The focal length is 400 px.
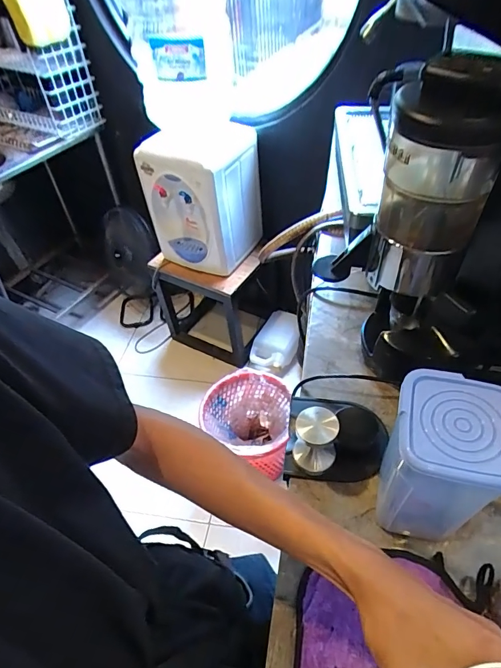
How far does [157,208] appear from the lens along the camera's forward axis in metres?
1.438

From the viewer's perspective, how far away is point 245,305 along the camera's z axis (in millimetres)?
2036

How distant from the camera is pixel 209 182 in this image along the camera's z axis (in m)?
1.277

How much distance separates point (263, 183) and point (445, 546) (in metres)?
1.395

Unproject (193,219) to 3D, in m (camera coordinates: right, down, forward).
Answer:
(-0.191, -0.388, 1.452)

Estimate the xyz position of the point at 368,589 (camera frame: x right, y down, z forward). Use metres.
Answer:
(0.084, 0.182, 0.264)

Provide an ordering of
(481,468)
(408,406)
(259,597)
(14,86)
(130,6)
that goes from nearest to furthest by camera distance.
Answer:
(481,468) → (408,406) → (259,597) → (130,6) → (14,86)

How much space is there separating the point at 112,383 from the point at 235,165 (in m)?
1.163

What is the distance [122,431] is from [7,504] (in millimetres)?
137

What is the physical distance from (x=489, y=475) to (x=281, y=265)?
1.499 m

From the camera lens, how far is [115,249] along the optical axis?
1.858m

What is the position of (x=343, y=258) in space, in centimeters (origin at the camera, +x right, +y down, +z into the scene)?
(12.5, -9.9, 54.4)

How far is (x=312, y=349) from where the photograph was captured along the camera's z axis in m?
0.667

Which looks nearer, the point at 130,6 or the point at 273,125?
the point at 130,6

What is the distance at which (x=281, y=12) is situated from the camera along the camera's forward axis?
2.388 meters

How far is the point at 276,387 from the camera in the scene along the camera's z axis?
1.402m

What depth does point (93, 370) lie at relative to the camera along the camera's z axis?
1.165 feet

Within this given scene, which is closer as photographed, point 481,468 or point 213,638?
point 481,468

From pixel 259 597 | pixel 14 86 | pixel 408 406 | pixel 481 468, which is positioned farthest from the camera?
pixel 14 86

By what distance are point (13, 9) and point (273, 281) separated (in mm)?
1173

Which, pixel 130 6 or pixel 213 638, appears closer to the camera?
pixel 213 638

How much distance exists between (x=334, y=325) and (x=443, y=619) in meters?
0.509

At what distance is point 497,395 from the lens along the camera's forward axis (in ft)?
1.172
